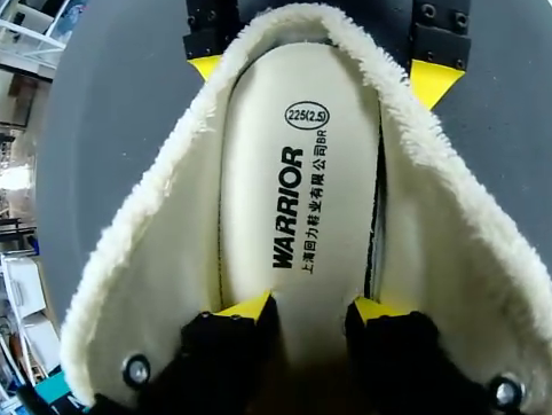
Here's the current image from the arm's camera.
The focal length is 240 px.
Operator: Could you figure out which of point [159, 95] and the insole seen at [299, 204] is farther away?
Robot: Point [159, 95].
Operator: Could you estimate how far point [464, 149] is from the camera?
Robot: ~3.5in.
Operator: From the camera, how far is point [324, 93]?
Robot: ~3.5in.
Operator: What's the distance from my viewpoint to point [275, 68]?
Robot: ~3.6in.
